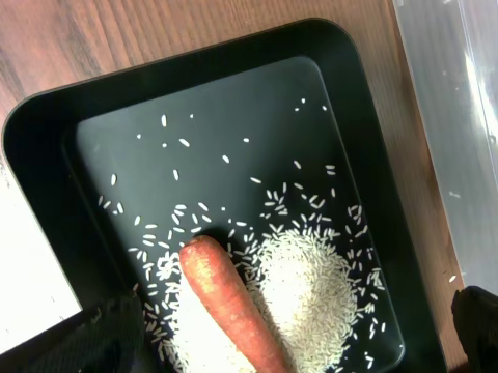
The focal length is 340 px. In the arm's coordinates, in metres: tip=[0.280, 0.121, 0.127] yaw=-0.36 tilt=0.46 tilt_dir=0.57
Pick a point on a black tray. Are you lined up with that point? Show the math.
Black tray: at (227, 89)
Going straight down, the gripper lands at: (237, 219)
Offset right in the image ≈ -0.006 m
Offset up in the image ≈ 0.084 m
Image right, in the arm's axes = (cos(yaw), sin(yaw)) = (cos(-0.36), sin(-0.36)) = (0.936, -0.352)
Image up, in the arm's axes = (-sin(yaw), cos(yaw)) = (0.352, 0.936)
Move = offset right · image right + offset up · image up = -0.006 · (0.936, -0.352) + 0.084 · (0.352, 0.936) = (0.024, 0.081) m
New position = tip + move = (0.280, 0.121) + (0.024, 0.081) = (0.304, 0.202) m
Length of the move = √(0.024² + 0.081²) = 0.084 m
Lined up (within 0.02 m)? 0.084 ≥ 0.02, so no
